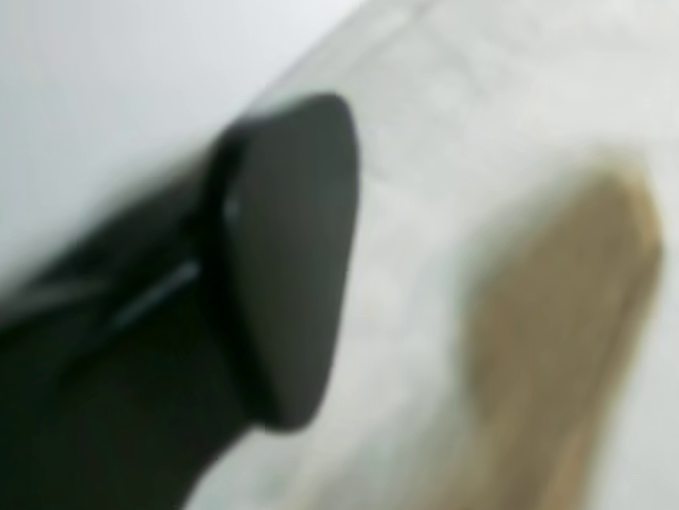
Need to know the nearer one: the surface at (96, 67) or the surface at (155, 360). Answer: the surface at (155, 360)
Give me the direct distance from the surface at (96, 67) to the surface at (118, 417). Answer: approximately 0.053 meters
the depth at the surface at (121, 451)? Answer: approximately 0.078 meters
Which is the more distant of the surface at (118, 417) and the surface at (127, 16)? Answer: the surface at (127, 16)
